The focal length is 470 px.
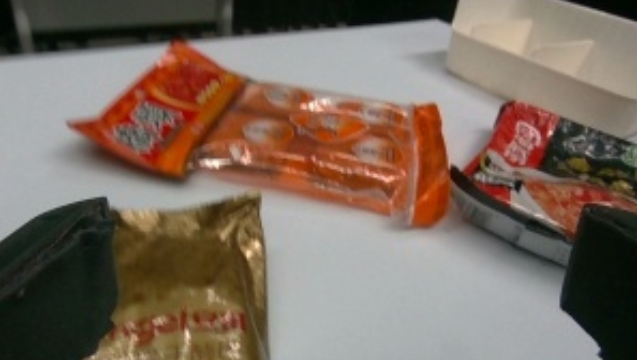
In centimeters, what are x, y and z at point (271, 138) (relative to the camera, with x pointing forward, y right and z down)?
(32.9, -3.4, -2.9)

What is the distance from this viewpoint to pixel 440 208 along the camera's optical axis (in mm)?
300

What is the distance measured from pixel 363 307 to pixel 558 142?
10.71 inches

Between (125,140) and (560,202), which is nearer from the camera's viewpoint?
(560,202)

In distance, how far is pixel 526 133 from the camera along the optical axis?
0.413m

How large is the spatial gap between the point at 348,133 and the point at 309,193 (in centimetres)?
6.3

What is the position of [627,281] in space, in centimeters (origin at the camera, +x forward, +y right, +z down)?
(7.8, 5.1, 1.7)

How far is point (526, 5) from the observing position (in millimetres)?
607

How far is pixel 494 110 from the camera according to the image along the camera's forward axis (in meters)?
0.504

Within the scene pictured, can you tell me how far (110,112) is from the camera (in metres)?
0.343

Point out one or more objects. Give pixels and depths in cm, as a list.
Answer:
- orange packet [314, 146]: 32.9 cm

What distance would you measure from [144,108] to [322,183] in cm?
15.7

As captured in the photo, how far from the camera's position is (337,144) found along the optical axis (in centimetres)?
33.6

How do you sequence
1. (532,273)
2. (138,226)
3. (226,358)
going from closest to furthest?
1. (226,358)
2. (138,226)
3. (532,273)

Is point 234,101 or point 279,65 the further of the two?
point 279,65

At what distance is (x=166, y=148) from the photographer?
0.318 meters

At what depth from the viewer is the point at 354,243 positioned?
0.281 meters

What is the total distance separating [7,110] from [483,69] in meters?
0.470
